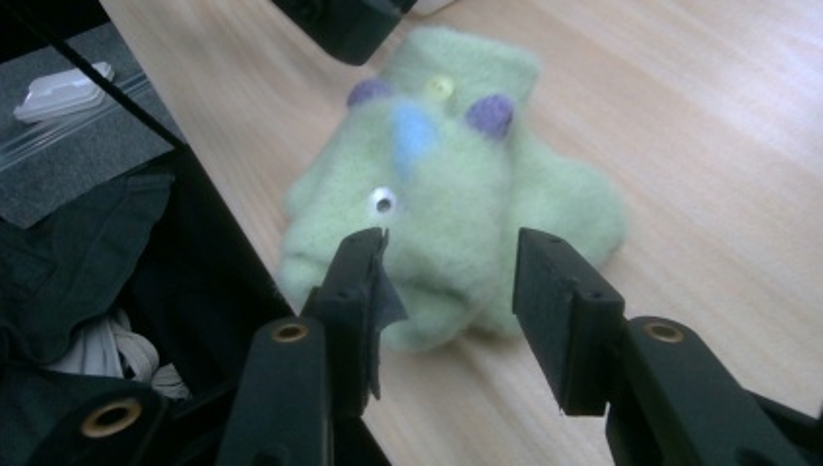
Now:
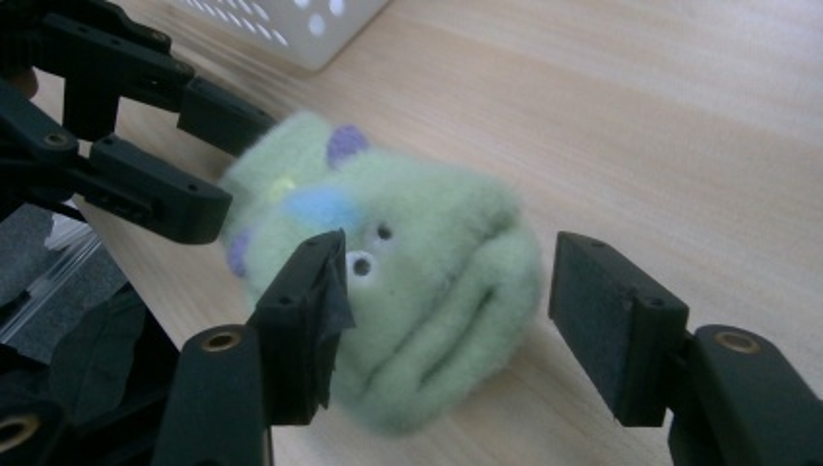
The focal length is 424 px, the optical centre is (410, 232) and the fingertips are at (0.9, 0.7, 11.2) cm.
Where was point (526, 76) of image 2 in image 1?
[626, 80]
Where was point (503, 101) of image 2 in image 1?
[601, 96]
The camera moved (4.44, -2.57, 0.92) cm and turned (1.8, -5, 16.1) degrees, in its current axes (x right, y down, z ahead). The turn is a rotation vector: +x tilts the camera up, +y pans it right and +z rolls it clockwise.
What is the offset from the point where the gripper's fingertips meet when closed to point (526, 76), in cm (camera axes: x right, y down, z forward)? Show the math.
Match in image 1: (626, 80)
Lens distortion: small
Without the rotation = (626, 80) rotated by (-1.8, 5, -16.1) degrees = (620, 28)
Disparity in x = 620 - 526 = 94 px
Pixels from centre = 620 - 410 = 210 px
Depth = (focal length · move right - pixels from centre · move ahead) / disparity = (424 · 4.44 - 210 · 0.92) / 94 = (1882.56 - 193.2) / 94 = 1689.36 / 94 = 18.0 cm
Right of the camera = (x - centre x) · depth / focal length = (526 - 410) · 18.0 / 424 = 4.9 cm
Down from the camera = (y - centre y) · depth / focal length = (76 - 232) · 18.0 / 424 = -6.6 cm
Offset = (right, down, depth) - fingertips = (4.9, -6.6, 18.0) - (0.9, 0.7, 11.2) = (4.0, -7.3, 6.8) cm
Is that point where the fingertips would close? no
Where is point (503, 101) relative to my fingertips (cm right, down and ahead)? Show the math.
Match in image 1: (601, 96)
Lens distortion: small
Without the rotation = (601, 96) rotated by (-1.8, 5, -16.1) degrees = (599, 51)
Disparity in x = 599 - 503 = 96 px
Pixels from centre = 599 - 410 = 189 px
Depth = (focal length · move right - pixels from centre · move ahead) / disparity = (424 · 4.44 - 189 · 0.92) / 96 = (1882.56 - 173.88) / 96 = 1708.68 / 96 = 17.8 cm
Right of the camera = (x - centre x) · depth / focal length = (503 - 410) · 17.8 / 424 = 3.9 cm
Down from the camera = (y - centre y) · depth / focal length = (101 - 232) · 17.8 / 424 = -5.5 cm
Offset = (right, down, depth) - fingertips = (3.9, -5.5, 17.8) - (0.9, 0.7, 11.2) = (3.0, -6.2, 6.6) cm
Is that point where the fingertips would close? no
